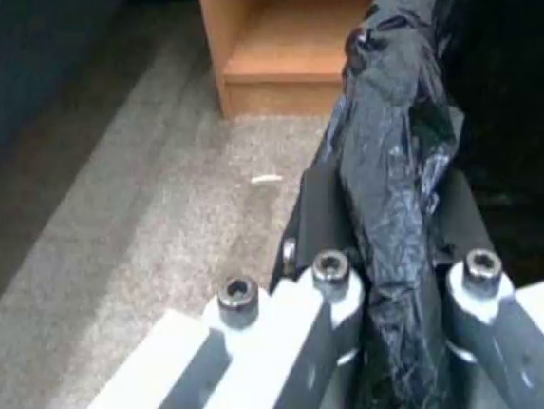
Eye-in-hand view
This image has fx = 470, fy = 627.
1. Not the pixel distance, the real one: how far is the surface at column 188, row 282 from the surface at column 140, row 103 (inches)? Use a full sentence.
The distance of the surface at column 188, row 282 from the surface at column 140, row 103 is about 14.7 in.
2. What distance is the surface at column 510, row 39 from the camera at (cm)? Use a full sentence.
From where the picture was taken, the surface at column 510, row 39 is about 16.6 cm away.
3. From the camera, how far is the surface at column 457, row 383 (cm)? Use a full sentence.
From where the picture was taken, the surface at column 457, row 383 is about 9.0 cm away.
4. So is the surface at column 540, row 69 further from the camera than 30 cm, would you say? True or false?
False
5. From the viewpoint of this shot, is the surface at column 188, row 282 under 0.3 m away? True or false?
False
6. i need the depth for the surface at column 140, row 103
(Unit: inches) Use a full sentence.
The distance between the lens and the surface at column 140, row 103 is 35.2 in.
